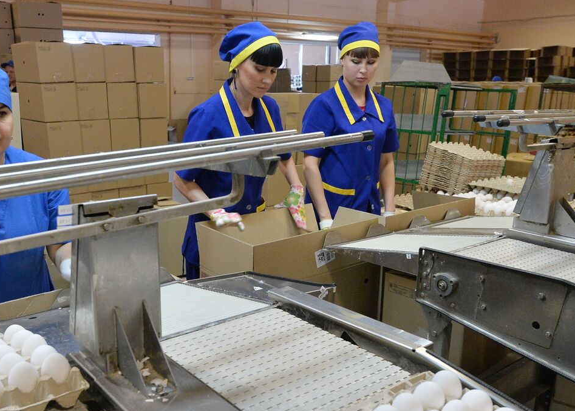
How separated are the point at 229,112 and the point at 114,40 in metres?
5.81

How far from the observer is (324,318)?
120cm

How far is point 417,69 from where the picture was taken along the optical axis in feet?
19.1

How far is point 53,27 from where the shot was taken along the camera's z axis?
561cm

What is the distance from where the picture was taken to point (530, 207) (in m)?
2.02

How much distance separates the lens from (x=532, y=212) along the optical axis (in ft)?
6.59

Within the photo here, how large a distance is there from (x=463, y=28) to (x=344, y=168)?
10.3m

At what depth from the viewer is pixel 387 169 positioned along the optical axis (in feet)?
9.55

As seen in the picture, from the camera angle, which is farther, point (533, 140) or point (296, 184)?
point (533, 140)

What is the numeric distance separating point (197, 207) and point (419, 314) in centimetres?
156

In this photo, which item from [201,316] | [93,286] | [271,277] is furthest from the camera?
[271,277]

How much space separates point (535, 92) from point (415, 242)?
6.90 m

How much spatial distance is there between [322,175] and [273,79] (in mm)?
672

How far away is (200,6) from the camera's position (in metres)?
7.85

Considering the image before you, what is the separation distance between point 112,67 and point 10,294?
332 centimetres

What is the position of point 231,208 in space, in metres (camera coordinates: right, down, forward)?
(-0.24, 0.02, 2.28)

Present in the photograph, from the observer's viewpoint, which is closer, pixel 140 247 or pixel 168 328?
pixel 140 247

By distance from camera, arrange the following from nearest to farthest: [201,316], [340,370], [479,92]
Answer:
[340,370], [201,316], [479,92]

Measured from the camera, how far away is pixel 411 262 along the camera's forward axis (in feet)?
6.16

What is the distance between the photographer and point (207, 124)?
2.20m

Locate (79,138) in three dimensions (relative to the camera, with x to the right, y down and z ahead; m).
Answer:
(-1.67, -0.54, 4.35)

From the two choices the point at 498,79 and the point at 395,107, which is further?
the point at 498,79

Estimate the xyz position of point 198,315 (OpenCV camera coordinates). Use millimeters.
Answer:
(-201, 247, 1211)
